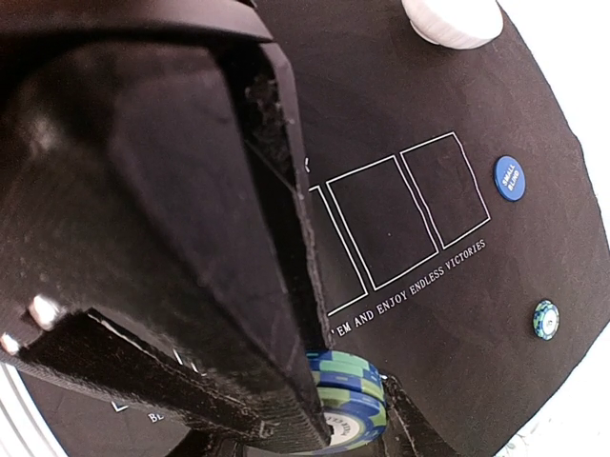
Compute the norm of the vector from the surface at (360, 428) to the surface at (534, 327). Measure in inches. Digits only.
13.2
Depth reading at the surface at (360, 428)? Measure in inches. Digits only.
2.5
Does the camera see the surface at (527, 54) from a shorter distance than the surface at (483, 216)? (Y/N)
N
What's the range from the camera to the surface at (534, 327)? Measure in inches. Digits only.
11.4
